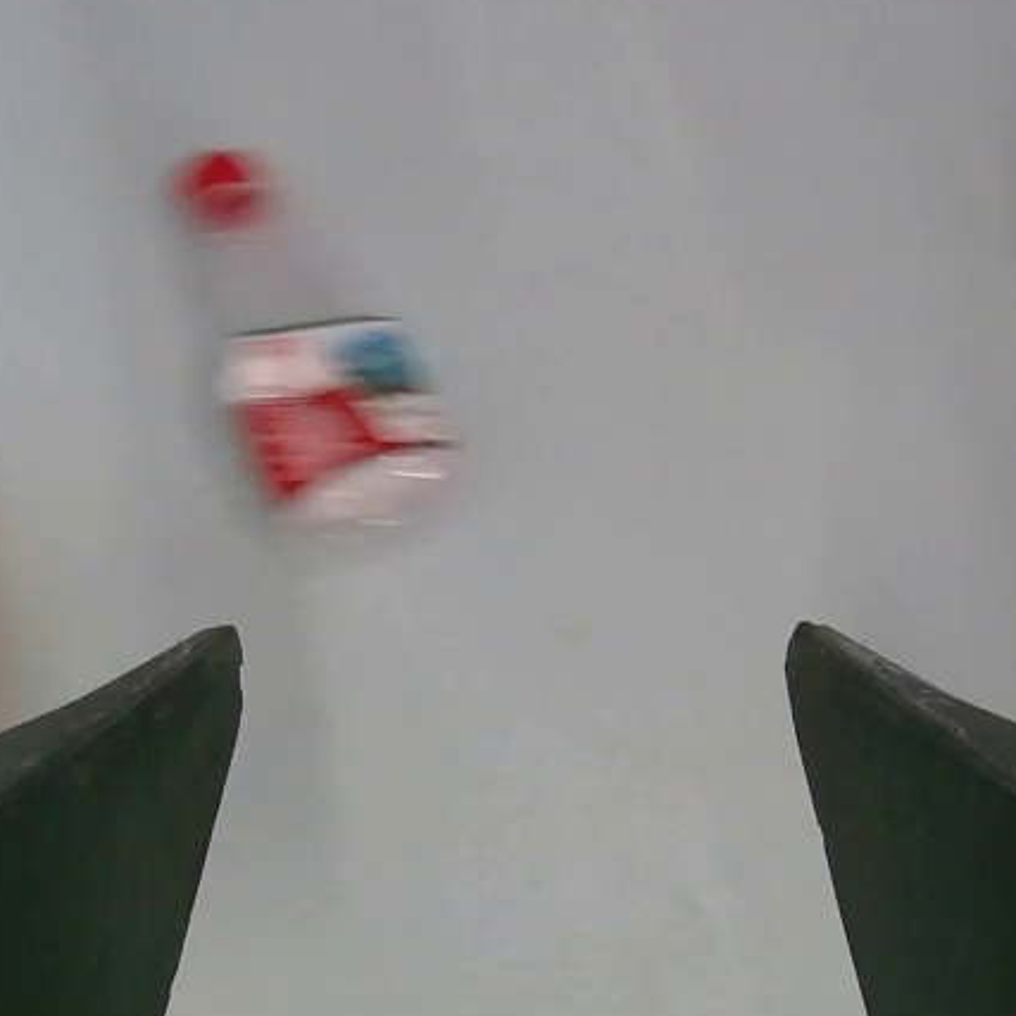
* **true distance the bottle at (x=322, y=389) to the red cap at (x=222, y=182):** 9.9 centimetres.
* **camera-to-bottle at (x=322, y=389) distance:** 33.1 centimetres.
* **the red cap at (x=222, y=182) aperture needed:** 3.6 centimetres.
